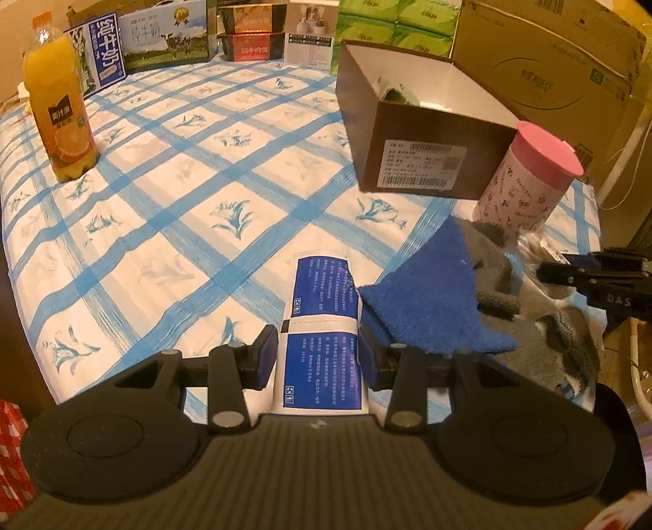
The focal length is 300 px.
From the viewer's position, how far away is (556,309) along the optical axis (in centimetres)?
24.8

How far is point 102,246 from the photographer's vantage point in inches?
10.78

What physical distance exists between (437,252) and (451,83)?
0.47 meters

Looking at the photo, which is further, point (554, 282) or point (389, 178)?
point (389, 178)

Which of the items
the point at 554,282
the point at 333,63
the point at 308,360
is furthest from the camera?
the point at 333,63

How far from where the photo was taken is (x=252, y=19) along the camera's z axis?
0.61 metres

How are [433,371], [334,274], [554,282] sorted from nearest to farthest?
[433,371], [334,274], [554,282]

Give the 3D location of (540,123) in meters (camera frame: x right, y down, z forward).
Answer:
(0.476, -0.287, 0.469)

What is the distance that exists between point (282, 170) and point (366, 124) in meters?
0.12

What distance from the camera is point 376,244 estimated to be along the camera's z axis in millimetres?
305

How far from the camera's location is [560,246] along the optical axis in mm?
332

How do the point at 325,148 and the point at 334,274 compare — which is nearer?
the point at 334,274

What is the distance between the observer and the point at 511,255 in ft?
1.03

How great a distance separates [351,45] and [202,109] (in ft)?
1.01

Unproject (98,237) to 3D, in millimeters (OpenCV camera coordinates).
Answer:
(-249, -23, 280)

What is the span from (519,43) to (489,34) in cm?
6.7

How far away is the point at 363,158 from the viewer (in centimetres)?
33.5

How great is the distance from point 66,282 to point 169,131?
301 mm

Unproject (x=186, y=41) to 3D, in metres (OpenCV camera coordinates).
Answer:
(-0.367, -0.606, 0.630)

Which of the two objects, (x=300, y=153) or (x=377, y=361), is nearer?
(x=377, y=361)

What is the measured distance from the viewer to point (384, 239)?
1.014 ft

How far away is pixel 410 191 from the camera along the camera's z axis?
35.6 cm

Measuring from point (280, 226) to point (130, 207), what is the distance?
0.625ft
